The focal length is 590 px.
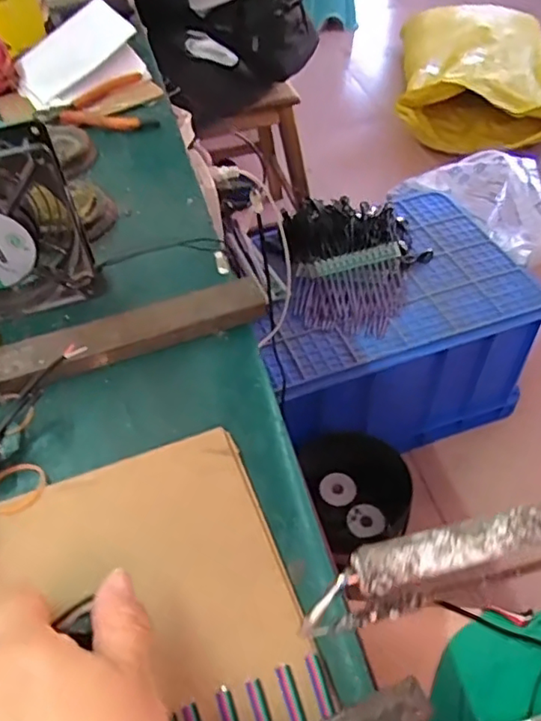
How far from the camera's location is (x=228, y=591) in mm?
281

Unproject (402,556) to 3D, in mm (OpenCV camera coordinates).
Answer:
(42, 62, 187)

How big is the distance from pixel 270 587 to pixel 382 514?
81.3cm

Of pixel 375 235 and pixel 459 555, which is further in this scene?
pixel 375 235

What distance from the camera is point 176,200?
0.51 meters

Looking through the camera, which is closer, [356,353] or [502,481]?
[356,353]

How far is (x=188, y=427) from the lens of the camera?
0.35 m

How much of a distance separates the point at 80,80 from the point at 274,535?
59.9 centimetres

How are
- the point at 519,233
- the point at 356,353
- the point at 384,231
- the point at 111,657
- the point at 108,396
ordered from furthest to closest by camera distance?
1. the point at 519,233
2. the point at 384,231
3. the point at 356,353
4. the point at 108,396
5. the point at 111,657

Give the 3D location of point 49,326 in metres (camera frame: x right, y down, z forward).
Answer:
(-0.158, -0.024, 0.415)

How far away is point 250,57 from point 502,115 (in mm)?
1192

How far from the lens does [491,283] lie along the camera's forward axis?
3.522ft

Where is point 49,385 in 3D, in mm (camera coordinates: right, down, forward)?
(-142, 16, 373)

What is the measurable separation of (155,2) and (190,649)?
1.06m

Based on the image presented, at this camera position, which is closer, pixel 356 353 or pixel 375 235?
pixel 356 353

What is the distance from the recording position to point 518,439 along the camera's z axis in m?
1.78

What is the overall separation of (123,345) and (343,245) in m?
0.78

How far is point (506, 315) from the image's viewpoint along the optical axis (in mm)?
1024

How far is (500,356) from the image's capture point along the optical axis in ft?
3.51

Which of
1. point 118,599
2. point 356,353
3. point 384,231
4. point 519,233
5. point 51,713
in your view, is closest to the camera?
point 51,713

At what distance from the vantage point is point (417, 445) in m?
1.19

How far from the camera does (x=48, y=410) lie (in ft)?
1.19

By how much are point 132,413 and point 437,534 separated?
0.722 feet
